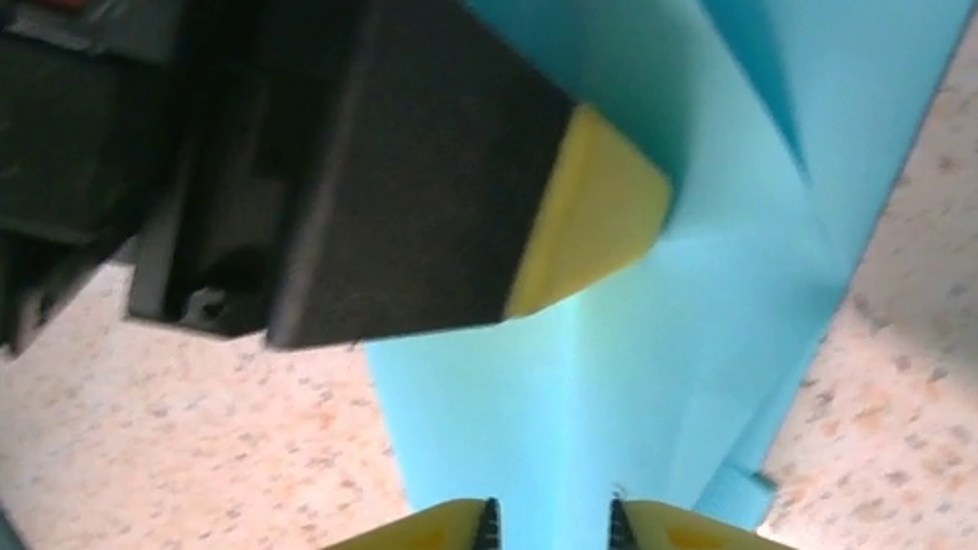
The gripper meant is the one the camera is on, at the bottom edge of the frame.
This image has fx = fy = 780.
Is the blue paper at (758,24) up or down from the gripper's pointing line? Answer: up
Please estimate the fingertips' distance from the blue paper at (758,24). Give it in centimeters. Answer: 9.2 cm
